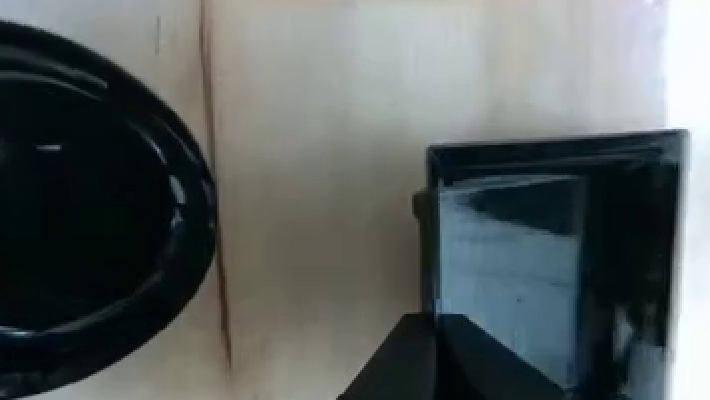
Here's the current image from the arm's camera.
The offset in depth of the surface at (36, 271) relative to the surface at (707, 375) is -0.059 m.
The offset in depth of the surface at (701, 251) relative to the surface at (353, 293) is 0.027 m.
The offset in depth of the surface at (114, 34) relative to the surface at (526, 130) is -0.025 m.
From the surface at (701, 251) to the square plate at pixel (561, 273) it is 0.041 m.
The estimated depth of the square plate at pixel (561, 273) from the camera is 0.130 m.
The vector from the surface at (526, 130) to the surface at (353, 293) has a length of 0.046 m.
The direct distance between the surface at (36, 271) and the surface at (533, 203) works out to 0.086 m.
